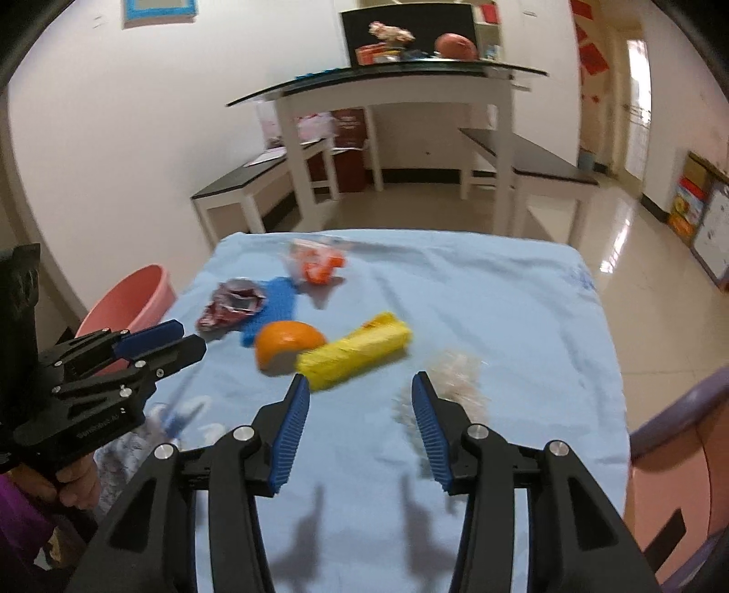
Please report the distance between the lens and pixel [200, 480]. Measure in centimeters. 6.0 cm
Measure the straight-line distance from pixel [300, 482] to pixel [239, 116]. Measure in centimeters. 161.6 cm
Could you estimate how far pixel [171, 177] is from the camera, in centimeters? 84.4 cm
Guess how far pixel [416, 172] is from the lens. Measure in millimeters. 1743 mm
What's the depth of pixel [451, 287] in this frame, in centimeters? 27.5 cm
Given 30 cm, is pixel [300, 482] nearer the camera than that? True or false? True
